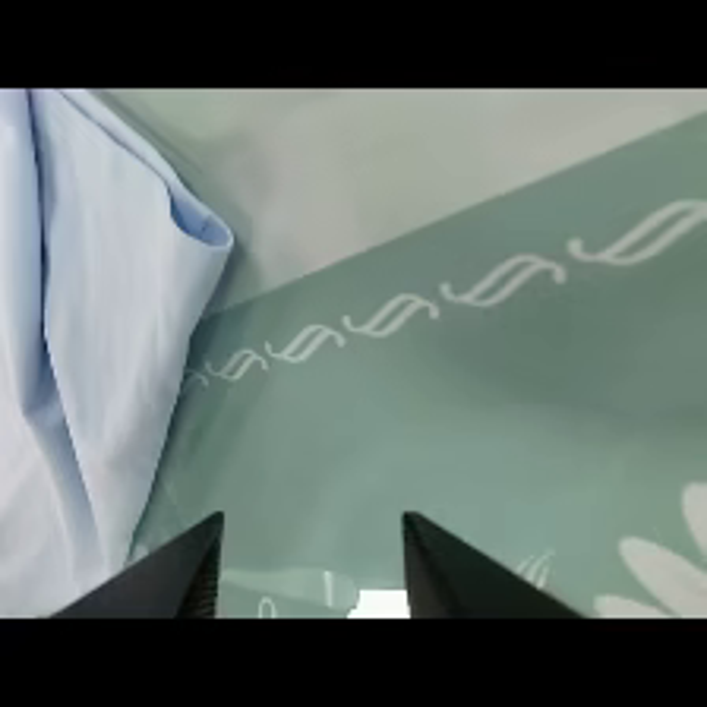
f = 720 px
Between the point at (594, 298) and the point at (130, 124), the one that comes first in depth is the point at (594, 298).
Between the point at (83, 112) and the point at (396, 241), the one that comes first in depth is the point at (396, 241).
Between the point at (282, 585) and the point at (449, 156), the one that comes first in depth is the point at (449, 156).
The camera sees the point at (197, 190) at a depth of 238 millimeters.
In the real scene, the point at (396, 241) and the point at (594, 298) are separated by 54 millimeters, point to point.
